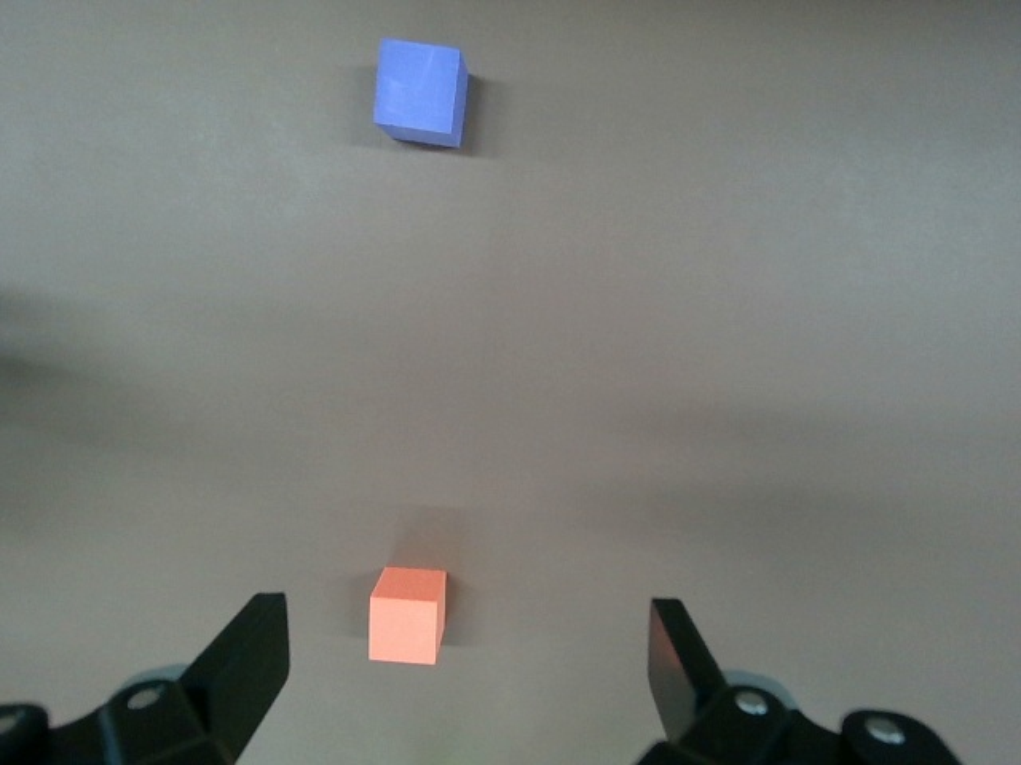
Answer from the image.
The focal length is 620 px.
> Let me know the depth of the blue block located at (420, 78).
45.3 cm
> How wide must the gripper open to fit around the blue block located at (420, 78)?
6.5 cm
